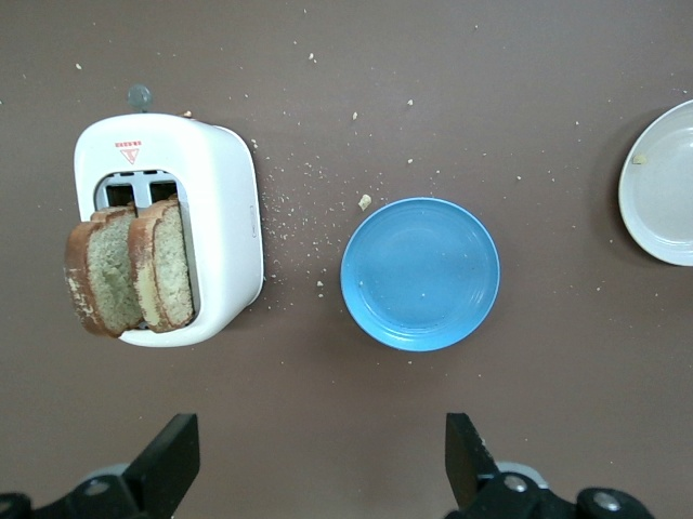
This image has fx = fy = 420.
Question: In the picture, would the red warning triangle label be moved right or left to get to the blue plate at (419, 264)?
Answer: Right.

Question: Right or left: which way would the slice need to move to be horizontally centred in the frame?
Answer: Right.

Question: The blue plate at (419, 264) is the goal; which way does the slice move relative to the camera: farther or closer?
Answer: Farther.

